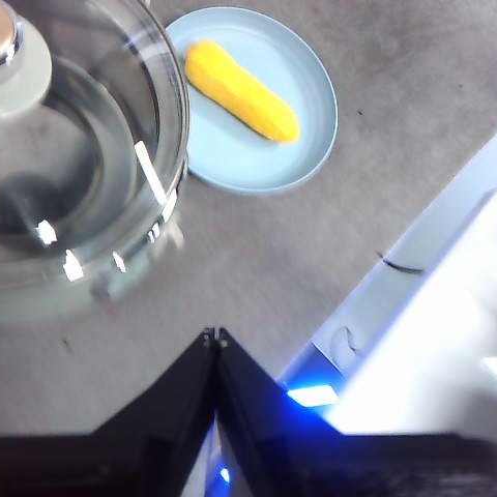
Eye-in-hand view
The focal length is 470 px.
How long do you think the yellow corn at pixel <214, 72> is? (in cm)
I'd say 13.6 cm.
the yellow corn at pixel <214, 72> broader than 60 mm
No
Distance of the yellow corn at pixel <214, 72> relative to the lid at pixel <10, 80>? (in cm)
My estimate is 24.2 cm.
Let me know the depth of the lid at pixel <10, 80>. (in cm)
Depth: 25.1 cm.
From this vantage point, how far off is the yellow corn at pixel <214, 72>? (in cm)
Its depth is about 45.2 cm.
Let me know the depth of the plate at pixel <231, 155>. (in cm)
Somewhere near 46.6 cm.
